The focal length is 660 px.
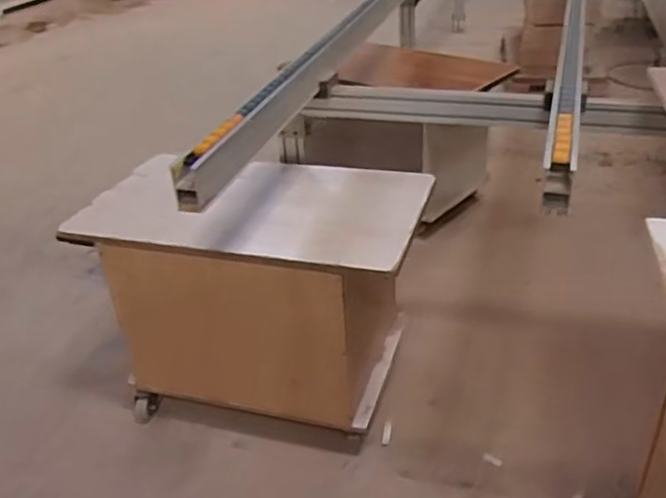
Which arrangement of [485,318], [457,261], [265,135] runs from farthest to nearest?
[457,261]
[485,318]
[265,135]

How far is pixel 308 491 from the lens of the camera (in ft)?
5.332

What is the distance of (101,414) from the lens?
1769 millimetres

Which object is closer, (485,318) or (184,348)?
(184,348)

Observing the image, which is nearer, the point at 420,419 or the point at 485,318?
the point at 420,419

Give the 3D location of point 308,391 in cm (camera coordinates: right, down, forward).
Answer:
(-5.9, 33.9, 156.7)

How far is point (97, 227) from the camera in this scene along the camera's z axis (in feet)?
5.551

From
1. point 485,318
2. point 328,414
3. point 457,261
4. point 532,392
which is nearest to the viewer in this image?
point 328,414

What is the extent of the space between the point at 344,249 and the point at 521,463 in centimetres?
68.3

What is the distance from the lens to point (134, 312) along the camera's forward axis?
167.2 centimetres

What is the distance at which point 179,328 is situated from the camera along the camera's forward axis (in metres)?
1.652

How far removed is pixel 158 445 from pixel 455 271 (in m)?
1.193

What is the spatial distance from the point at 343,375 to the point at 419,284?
30.48 inches

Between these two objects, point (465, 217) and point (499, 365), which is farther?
point (465, 217)

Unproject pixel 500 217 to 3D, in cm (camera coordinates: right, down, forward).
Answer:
(67.4, -12.7, 264.7)

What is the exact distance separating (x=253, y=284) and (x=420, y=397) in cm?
59.6

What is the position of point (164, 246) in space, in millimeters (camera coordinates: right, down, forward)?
(-392, -6, 1529)

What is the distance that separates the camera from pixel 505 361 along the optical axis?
189.0cm

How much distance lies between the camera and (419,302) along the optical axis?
7.129 feet

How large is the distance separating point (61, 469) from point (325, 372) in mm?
722

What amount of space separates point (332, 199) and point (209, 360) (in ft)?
1.667

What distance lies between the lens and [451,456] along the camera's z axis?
5.394ft

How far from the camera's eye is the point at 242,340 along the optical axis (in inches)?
62.90
